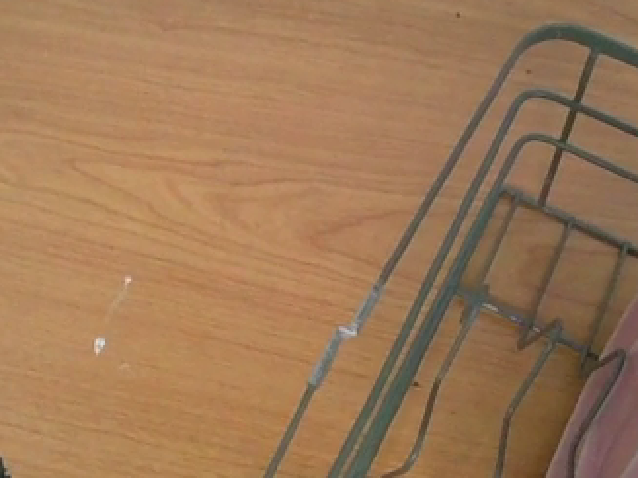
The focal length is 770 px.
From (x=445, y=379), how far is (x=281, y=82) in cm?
18.3

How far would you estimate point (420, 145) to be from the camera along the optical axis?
40.6 cm

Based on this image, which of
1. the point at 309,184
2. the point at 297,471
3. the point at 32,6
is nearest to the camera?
the point at 297,471

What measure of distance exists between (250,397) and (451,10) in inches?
9.57

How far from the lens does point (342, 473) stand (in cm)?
35.2

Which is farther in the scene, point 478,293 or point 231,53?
point 231,53

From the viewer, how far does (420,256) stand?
1.267 feet

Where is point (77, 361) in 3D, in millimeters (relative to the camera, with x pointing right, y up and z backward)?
(-116, -59, -376)

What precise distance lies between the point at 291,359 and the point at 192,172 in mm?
113

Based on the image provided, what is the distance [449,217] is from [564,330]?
81 mm

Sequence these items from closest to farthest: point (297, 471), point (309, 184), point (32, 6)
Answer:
1. point (297, 471)
2. point (309, 184)
3. point (32, 6)

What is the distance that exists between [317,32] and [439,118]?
0.087 meters

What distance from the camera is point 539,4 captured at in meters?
0.433

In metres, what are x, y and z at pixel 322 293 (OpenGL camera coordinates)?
(0.002, -0.027, -0.381)

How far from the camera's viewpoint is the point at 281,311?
14.95 inches

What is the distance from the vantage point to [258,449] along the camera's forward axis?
1.177 ft

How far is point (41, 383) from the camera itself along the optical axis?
14.70 inches

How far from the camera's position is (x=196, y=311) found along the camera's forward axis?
382 mm

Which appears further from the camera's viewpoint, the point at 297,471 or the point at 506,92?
the point at 506,92

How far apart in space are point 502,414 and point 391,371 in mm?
56

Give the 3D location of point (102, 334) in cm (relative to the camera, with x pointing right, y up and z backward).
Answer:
(-10.5, -4.6, -38.0)

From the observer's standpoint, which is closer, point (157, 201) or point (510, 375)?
point (510, 375)

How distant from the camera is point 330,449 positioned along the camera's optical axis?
0.357 m
